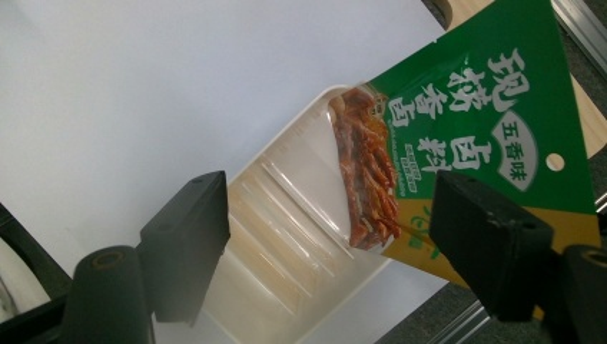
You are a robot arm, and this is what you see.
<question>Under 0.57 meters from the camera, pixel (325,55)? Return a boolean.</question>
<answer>true</answer>
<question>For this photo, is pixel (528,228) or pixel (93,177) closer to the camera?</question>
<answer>Between pixel (528,228) and pixel (93,177), the one closer to the camera is pixel (528,228).</answer>
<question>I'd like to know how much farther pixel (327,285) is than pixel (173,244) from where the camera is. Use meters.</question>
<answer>Pixel (327,285) sits deeper in the scene than pixel (173,244), by 0.280 meters.</answer>
